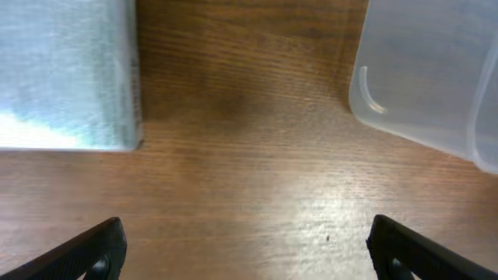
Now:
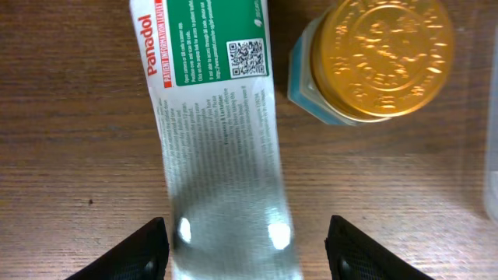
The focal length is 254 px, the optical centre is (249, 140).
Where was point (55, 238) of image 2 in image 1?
out of view
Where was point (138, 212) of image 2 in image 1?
out of view
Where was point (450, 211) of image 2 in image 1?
[322, 100]
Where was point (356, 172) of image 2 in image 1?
[237, 45]
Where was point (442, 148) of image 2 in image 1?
[324, 36]
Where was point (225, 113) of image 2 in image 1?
out of view
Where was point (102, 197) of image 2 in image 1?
out of view
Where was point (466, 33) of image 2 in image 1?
out of view
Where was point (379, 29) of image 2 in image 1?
out of view
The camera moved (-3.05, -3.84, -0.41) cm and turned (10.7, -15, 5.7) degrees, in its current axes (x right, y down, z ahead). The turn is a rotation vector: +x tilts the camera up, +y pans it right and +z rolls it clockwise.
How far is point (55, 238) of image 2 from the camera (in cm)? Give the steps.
In image 1: out of view, so can't triangulate
Depth ≈ 12.6 cm
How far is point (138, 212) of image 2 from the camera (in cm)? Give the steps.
In image 1: out of view, so can't triangulate
Depth ≈ 12.6 cm
